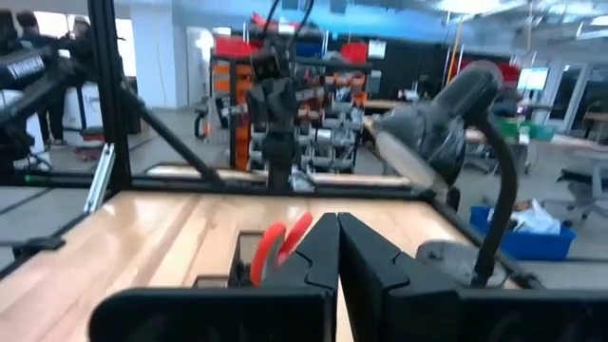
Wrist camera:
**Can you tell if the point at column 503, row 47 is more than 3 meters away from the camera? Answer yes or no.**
Yes

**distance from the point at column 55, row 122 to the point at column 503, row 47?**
5.84 meters

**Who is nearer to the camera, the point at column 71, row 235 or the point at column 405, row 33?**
The point at column 71, row 235

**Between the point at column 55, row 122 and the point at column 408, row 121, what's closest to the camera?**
The point at column 408, row 121

